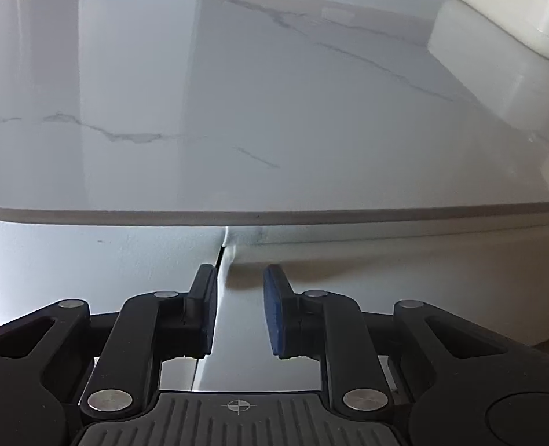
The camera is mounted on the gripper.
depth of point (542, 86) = 370mm
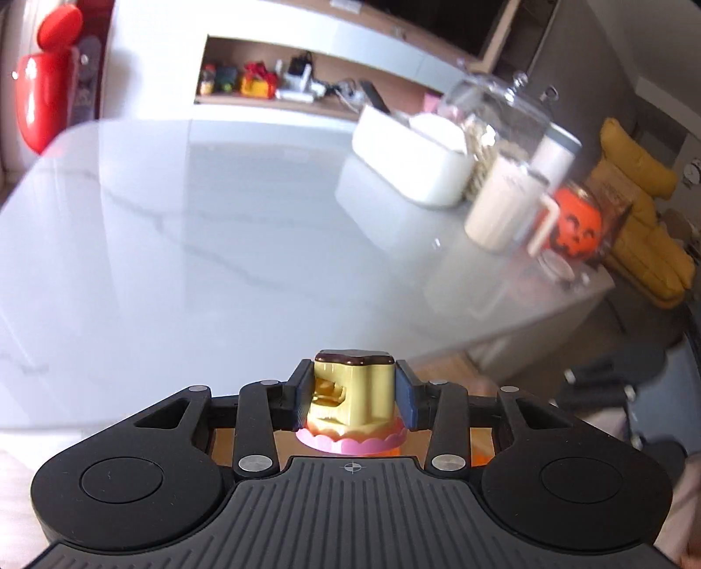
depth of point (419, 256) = 389mm
